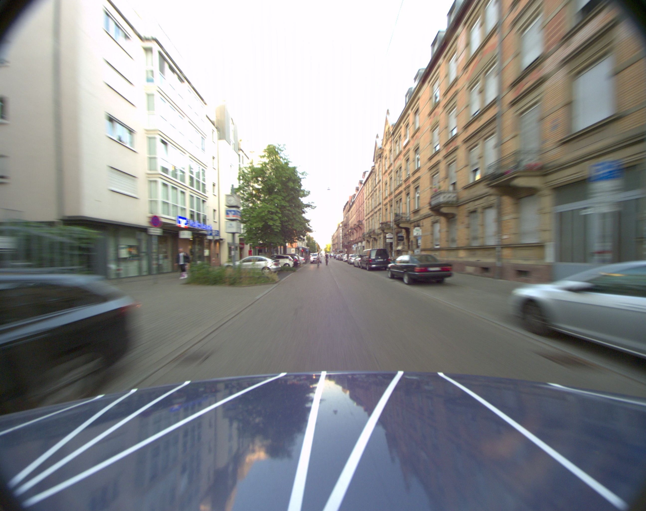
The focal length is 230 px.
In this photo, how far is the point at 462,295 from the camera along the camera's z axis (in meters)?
8.46

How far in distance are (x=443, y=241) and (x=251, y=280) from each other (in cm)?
1339

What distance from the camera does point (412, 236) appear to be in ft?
72.6

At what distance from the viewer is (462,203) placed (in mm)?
13803

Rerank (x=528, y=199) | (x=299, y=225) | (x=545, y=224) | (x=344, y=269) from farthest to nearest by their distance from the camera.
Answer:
(x=344, y=269)
(x=299, y=225)
(x=528, y=199)
(x=545, y=224)

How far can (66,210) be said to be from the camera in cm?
1056

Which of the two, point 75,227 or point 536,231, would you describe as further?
point 75,227

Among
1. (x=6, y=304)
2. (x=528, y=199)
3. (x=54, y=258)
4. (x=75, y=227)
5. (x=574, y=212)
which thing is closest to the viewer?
(x=6, y=304)

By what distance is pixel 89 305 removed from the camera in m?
2.64

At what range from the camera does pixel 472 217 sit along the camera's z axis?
13455 mm

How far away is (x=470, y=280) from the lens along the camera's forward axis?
1193 centimetres

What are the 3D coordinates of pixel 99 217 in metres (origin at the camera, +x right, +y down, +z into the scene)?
(-11.34, -2.03, 11.44)

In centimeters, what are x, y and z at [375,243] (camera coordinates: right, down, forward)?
(849, -238, 3725)

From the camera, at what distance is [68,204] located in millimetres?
10585

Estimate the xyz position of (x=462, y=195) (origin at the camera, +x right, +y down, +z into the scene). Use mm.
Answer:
(8513, -3815, 13981)

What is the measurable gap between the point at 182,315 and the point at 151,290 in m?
5.21

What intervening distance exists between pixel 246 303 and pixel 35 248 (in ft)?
16.4

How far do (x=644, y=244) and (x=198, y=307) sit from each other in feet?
41.3

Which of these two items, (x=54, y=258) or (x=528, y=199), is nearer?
(x=54, y=258)

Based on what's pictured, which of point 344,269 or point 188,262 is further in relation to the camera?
point 344,269

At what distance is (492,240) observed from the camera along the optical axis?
11.9m

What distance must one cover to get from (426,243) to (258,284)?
1437cm

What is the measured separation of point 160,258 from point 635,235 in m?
22.2
